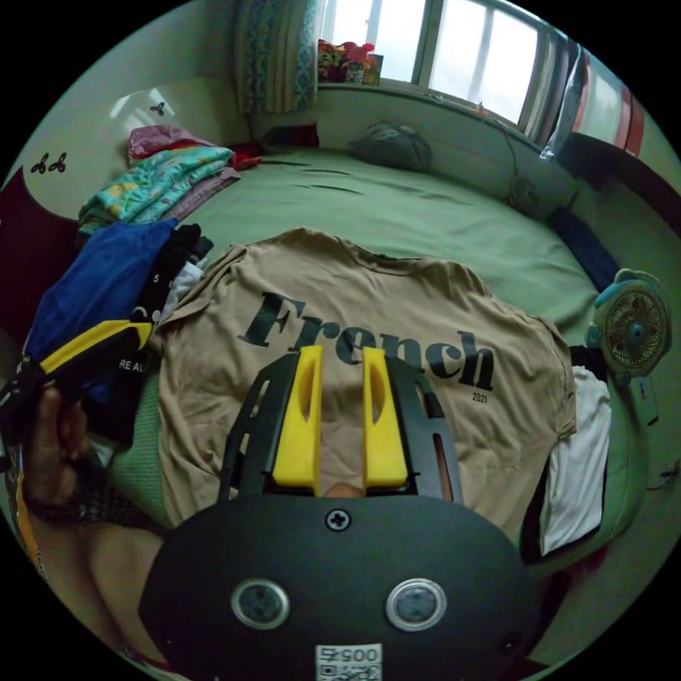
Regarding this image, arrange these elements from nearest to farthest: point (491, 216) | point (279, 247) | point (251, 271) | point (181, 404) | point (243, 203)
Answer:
point (181, 404), point (251, 271), point (279, 247), point (243, 203), point (491, 216)

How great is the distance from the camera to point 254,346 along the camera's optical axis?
286 millimetres

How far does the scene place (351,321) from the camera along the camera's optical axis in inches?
12.66

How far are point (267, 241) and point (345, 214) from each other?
0.225 metres

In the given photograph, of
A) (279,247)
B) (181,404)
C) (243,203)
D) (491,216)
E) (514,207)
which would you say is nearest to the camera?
(181,404)

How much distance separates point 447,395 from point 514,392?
0.378 feet

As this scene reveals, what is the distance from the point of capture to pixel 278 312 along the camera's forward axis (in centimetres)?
31.7

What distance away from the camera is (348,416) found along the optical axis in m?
0.254

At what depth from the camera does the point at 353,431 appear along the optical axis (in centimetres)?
24.6

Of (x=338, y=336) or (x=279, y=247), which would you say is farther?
(x=279, y=247)

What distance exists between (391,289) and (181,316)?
1.106ft

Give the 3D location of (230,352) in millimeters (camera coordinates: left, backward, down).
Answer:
(150, -275, 15)

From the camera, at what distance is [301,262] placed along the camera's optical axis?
37.9 centimetres

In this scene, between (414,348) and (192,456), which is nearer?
(192,456)

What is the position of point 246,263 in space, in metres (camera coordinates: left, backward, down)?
(0.171, -0.363, -0.142)

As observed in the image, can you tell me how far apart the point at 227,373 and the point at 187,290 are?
0.599ft

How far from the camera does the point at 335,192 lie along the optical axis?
0.607 metres

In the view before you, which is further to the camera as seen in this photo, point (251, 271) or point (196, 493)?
point (251, 271)

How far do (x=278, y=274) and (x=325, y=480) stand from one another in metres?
0.320

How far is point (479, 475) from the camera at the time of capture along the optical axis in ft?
0.669

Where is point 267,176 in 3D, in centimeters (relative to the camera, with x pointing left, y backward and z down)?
(29.9, -71.8, -67.2)

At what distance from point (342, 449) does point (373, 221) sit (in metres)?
0.507

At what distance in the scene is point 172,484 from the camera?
0.621 feet
